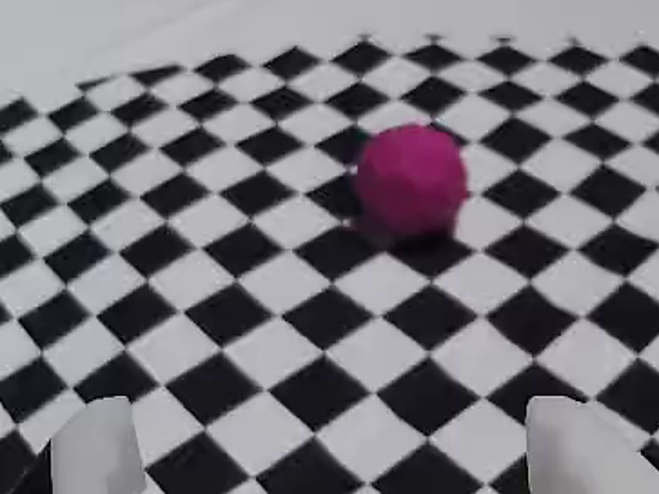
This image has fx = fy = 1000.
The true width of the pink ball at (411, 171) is 3.3 cm.
